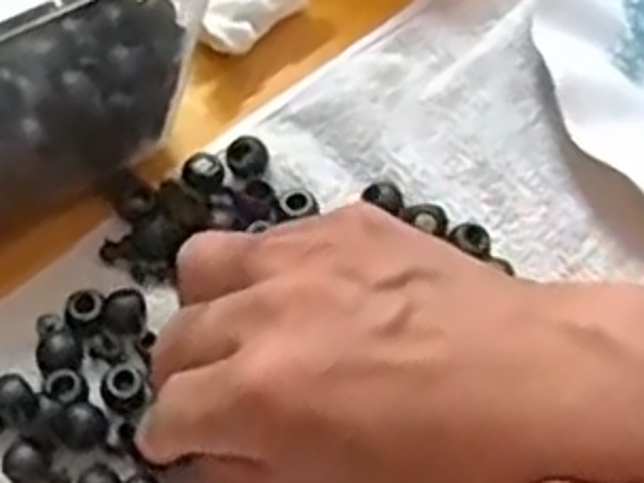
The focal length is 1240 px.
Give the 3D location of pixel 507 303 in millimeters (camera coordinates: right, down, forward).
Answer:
(50, 17, 345)

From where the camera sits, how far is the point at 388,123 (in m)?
0.471

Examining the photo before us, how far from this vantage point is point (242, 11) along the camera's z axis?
18.44 inches

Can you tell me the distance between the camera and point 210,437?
0.335 m

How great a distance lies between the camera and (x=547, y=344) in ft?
1.093

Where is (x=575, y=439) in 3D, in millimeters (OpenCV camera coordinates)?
(63, 50, 324)

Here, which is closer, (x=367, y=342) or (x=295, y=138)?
(x=367, y=342)

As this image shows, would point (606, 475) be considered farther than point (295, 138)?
No

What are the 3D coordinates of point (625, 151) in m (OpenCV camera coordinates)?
(0.108, -0.033, 0.457)

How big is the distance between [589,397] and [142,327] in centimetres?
15.5

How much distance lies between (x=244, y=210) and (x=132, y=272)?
4.6cm

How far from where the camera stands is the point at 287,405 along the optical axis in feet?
1.042

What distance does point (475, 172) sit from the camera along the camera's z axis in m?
0.460

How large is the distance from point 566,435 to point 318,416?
0.206 ft

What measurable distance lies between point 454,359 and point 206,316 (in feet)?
0.237

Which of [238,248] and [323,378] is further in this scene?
[238,248]

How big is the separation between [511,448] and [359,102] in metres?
0.180

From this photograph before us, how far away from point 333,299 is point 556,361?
59 mm

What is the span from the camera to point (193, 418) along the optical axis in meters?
0.336

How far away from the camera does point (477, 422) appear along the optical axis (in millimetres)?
322

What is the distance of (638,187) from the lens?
0.451 meters

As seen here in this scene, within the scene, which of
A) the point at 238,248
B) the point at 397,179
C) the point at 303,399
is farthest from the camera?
the point at 397,179

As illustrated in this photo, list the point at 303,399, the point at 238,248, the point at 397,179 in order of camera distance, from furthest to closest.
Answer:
the point at 397,179 → the point at 238,248 → the point at 303,399
